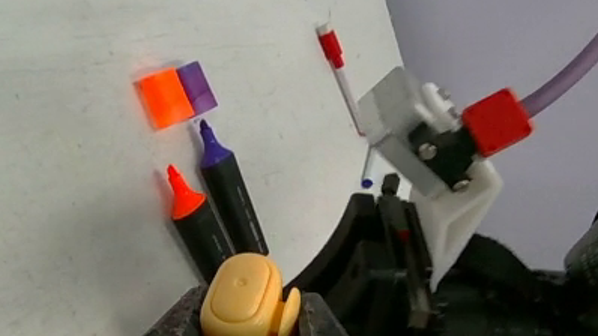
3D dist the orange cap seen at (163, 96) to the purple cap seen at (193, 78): 30 millimetres
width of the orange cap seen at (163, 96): 24 millimetres
